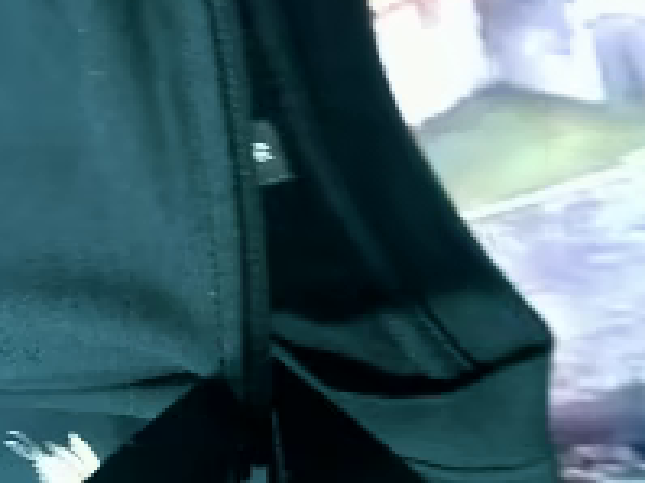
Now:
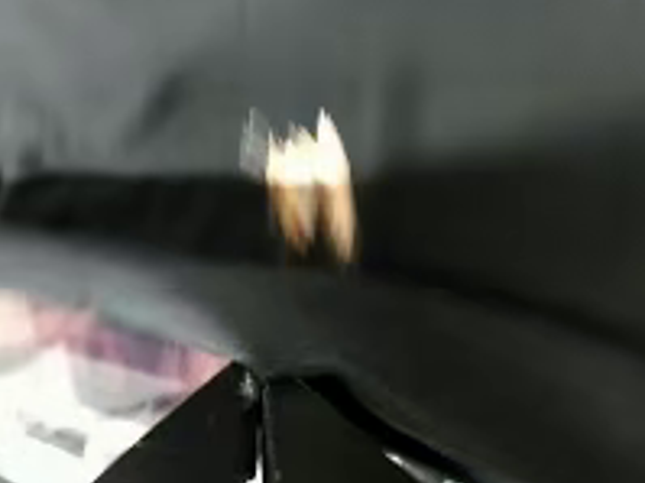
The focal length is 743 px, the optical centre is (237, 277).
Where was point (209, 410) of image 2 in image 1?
on the gripper
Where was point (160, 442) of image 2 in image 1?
on the gripper
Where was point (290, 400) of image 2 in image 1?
on the gripper
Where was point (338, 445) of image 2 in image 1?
on the gripper
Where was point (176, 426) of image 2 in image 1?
on the gripper
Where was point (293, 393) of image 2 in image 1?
on the gripper
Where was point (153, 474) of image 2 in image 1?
on the gripper
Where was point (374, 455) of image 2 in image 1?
on the gripper
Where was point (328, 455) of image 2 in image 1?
on the gripper
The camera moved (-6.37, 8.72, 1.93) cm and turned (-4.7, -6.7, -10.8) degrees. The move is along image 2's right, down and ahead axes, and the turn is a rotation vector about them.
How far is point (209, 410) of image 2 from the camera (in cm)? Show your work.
Same point in image 1: it moves with the camera, so can't triangulate
Depth ≈ 16.1 cm
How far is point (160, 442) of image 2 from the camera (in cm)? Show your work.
Same point in image 1: it moves with the camera, so can't triangulate
Depth ≈ 14.6 cm
